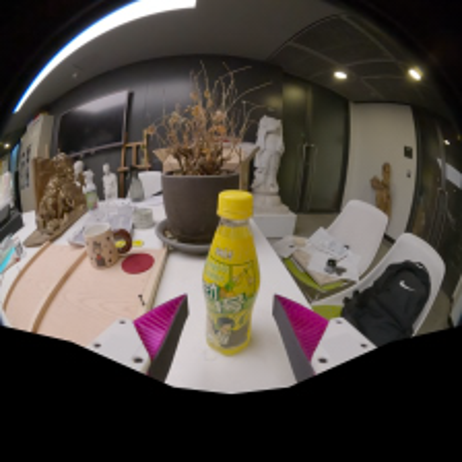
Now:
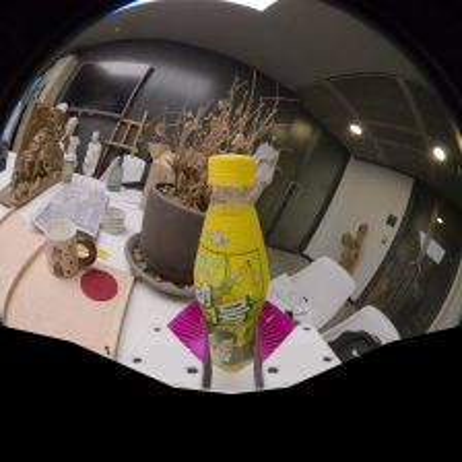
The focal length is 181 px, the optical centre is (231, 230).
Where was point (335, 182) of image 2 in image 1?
[345, 131]
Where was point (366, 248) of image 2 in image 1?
[395, 187]
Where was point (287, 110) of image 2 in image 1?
[272, 80]
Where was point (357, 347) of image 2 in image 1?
[404, 278]
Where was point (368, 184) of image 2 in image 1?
[375, 124]
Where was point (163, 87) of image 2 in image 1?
[150, 103]
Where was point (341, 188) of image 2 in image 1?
[353, 136]
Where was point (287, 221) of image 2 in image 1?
[315, 183]
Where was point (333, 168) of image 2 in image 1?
[338, 118]
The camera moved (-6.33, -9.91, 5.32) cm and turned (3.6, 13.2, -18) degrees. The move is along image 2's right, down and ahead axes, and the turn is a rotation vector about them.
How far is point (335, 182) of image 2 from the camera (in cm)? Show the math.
Match in image 1: (345, 131)
Lens distortion: too large to triangulate
Depth by eye ≈ 339.0 cm
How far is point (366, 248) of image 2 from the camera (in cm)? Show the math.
Match in image 1: (395, 187)
Lens distortion: too large to triangulate
Depth by eye ≈ 264.3 cm
